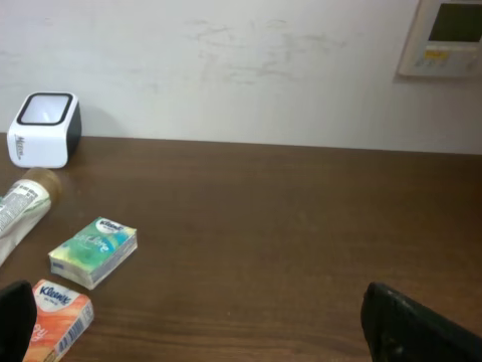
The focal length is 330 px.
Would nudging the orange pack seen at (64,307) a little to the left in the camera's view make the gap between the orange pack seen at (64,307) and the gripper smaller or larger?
larger

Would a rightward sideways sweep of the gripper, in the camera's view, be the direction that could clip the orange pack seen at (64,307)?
no

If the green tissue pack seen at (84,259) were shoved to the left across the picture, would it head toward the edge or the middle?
the edge

